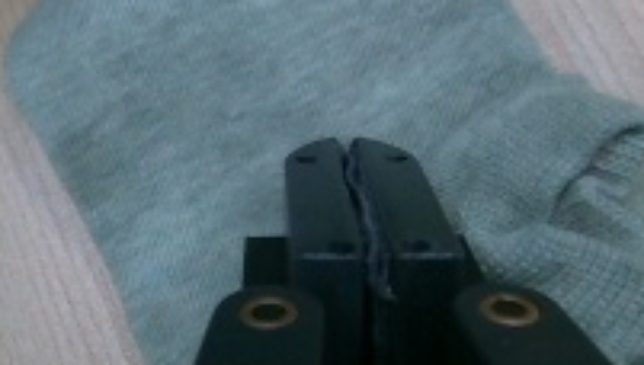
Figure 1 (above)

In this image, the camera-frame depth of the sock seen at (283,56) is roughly 10.6 centimetres.
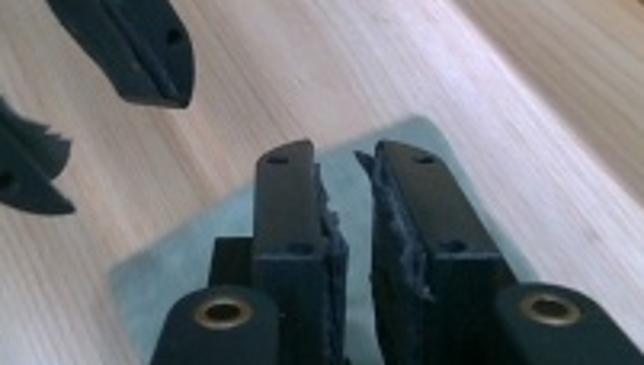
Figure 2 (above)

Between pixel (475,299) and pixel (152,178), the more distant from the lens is pixel (152,178).
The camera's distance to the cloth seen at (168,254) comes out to 17.3 centimetres.
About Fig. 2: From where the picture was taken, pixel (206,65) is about 19.5 centimetres away.
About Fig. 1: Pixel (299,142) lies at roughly 10.3 centimetres from the camera.
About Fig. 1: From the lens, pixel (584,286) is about 9.3 centimetres away.
